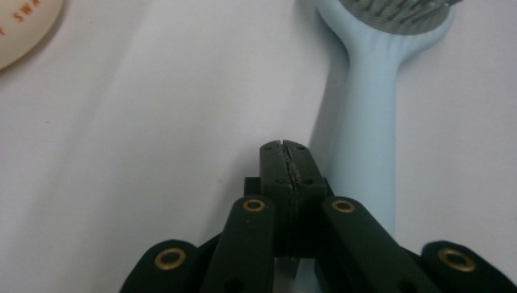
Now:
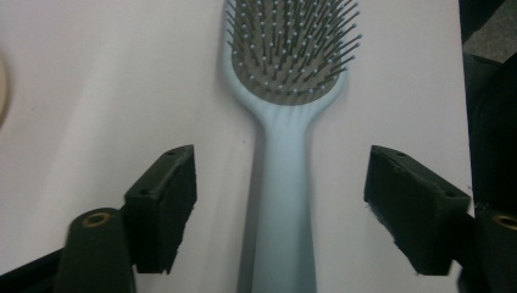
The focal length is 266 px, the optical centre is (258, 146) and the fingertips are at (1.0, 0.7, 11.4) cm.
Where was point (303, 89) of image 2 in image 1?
[407, 17]
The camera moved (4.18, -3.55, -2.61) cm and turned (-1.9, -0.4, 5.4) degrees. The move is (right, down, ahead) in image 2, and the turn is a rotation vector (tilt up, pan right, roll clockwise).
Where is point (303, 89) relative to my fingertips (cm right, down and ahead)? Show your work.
Same point in image 1: (407, 17)
Lens distortion: small
With the camera's turn undone = (407, 17) rotated by (1.9, 0.4, -5.4) degrees = (399, -9)
Shift in y = -9 - 89 = -98 px
Pixels from centre = -9 - 146 = -155 px
Depth = (focal length * move down - pixels from centre * move ahead) / shift = (266 * (-3.55) - (-155) * (-2.61)) / (-98) = (-944.3 - 404.55) / (-98) = -1348.85 / (-98) = 13.8 cm
Right of the camera = (x - centre x) * depth / focal length = (303 - 258) * 13.8 / 266 = 2.3 cm
Down from the camera = (y - centre y) * depth / focal length = (89 - 146) * 13.8 / 266 = -3.0 cm
Offset = (right, down, depth) - fingertips = (2.3, -3.0, 13.8) - (1.0, 0.7, 11.4) = (1.3, -3.7, 2.4) cm
Between the fingers? no
